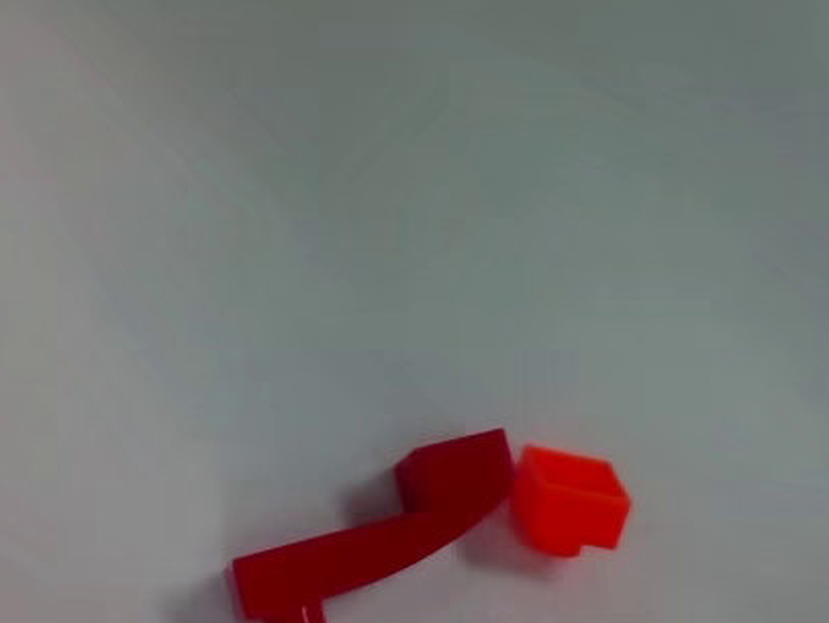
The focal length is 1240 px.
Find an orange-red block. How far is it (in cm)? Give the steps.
Pixel: (568, 499)
Opposite edges: (512, 494), (624, 517)
Size in pixels = sqrt((624 - 512)**2 + (517 - 494)**2) = 114 px
Real size ~ 1.9 cm
Depth = focal length * real size / size in pixels = 1240 * 1.9 / 114 = 20.7 cm
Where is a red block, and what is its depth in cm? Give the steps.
Pixel: (456, 481)
Opposite edges: (243, 615), (508, 453)
Size in pixels = sqrt((508 - 243)**2 + (615 - 453)**2) = 311 px
Real size ~ 4.8 cm
Depth = focal length * real size / size in pixels = 1240 * 4.8 / 311 = 19.1 cm
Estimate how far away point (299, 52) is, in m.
0.224
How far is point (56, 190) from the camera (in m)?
0.206
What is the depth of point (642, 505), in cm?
21.6
